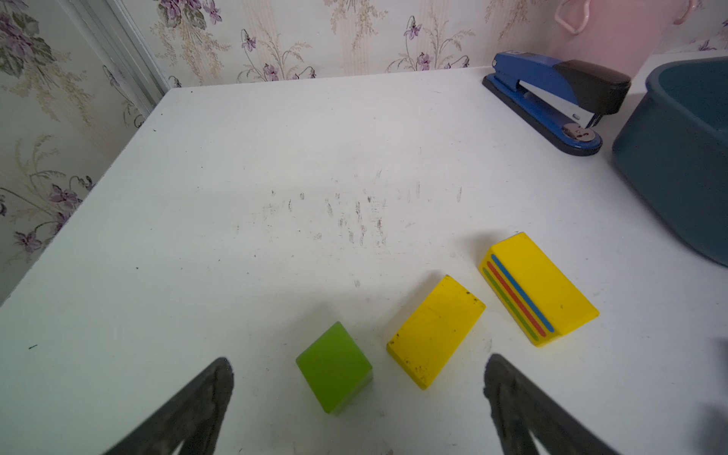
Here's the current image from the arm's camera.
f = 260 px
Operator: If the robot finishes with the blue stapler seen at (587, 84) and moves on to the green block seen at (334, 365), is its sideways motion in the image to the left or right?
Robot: left
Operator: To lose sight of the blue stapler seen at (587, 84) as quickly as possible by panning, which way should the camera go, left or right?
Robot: left
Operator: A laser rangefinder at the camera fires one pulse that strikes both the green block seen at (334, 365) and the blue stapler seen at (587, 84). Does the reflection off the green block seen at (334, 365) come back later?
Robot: no
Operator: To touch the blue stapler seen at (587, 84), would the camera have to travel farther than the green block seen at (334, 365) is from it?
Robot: yes
